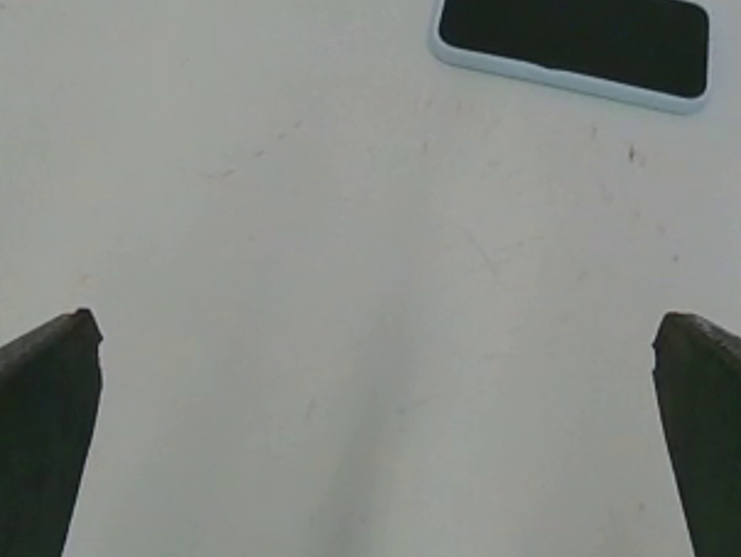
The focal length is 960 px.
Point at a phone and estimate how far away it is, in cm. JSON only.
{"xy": [523, 23], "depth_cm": 51.5}
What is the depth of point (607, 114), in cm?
49.9
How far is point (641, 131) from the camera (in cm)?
49.5
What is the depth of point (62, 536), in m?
0.134
